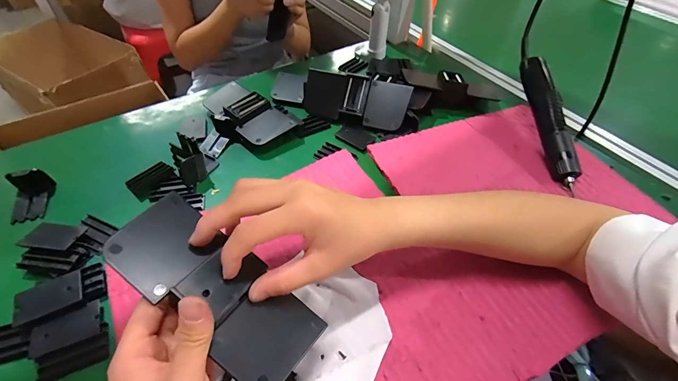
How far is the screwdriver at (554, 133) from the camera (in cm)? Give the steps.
Edge pixels: (531, 56), (572, 192)
Actual size across the view ≈ 20.3 cm
Apparent size = √((572 - 531)² + (192 - 56)²) = 142 px
Focal length ≈ 330 px
Distance from the camera = focal length × actual size / apparent size = 330 × 20.3 / 142 = 47.2 cm
